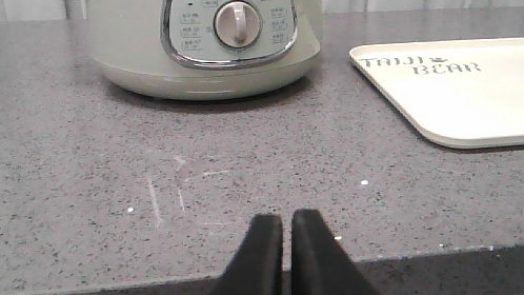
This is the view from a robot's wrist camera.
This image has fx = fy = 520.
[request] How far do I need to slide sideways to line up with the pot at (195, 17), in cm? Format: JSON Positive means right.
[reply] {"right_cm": -6.9}
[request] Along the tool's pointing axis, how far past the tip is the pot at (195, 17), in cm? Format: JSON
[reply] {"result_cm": 33.8}
